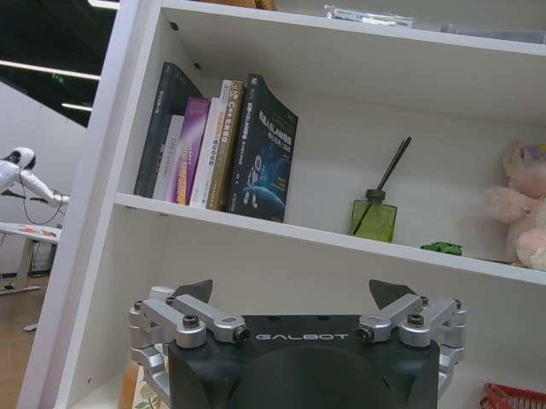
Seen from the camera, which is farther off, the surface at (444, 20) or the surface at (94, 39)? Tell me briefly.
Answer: Probably the surface at (94, 39).
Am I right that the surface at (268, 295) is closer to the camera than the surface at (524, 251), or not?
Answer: No
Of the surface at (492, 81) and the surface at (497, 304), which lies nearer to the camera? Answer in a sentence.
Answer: I'd say the surface at (492, 81).
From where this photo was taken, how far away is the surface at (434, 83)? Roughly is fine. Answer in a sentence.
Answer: It's 613 mm away.
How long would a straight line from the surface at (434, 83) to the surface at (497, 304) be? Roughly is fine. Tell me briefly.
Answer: roughly 460 mm
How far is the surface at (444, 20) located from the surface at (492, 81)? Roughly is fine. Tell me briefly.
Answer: Around 235 mm, point to point.
